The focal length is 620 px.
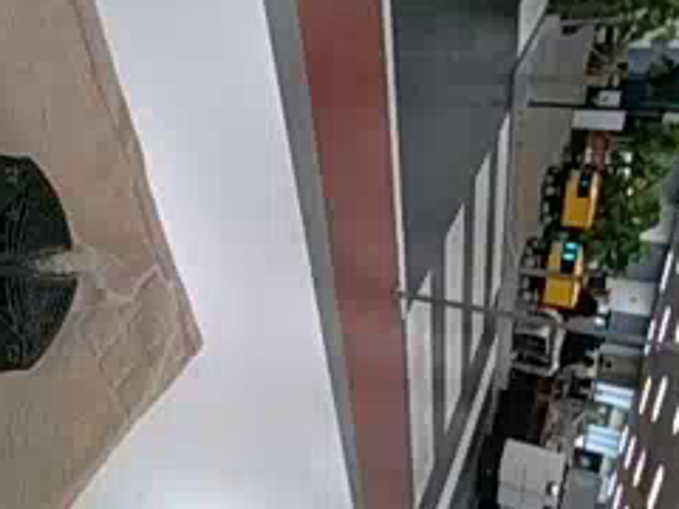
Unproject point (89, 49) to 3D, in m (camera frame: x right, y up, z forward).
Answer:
(-0.139, 0.114, 0.327)

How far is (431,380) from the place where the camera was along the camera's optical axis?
196.24 inches

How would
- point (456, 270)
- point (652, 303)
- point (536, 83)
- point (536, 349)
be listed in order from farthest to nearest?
point (652, 303) > point (536, 349) > point (536, 83) > point (456, 270)

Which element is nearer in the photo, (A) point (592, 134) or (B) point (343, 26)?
(B) point (343, 26)

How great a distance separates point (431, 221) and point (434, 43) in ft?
3.808

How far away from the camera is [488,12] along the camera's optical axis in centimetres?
492.3

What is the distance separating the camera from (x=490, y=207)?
19.811 ft

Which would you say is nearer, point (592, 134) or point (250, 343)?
point (250, 343)

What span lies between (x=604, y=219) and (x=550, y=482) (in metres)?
4.029

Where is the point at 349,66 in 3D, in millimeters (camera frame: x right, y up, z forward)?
(34, 808, 2661)

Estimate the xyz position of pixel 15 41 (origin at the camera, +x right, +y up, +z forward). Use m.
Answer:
(-0.159, 0.105, 0.286)

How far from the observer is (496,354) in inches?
306.57

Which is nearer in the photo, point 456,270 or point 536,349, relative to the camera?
point 456,270

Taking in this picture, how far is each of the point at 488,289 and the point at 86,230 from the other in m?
6.432

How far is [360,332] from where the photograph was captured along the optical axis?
3283 mm

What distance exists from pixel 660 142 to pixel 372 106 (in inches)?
395.36

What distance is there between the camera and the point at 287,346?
2.039ft

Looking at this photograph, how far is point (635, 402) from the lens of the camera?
976.2 centimetres

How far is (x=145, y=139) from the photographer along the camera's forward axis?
1.258 ft

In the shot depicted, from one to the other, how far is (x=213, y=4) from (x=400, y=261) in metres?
3.347

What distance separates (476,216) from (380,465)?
2489mm

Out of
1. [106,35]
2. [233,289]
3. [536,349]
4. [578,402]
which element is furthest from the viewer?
[578,402]

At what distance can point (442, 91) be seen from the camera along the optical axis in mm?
4029
